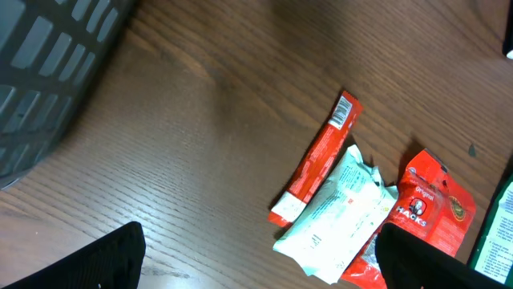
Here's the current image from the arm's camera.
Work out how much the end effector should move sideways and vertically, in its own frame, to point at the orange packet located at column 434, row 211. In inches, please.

7.3 in right / 4.3 in down

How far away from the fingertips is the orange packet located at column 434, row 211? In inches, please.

~10.1 in

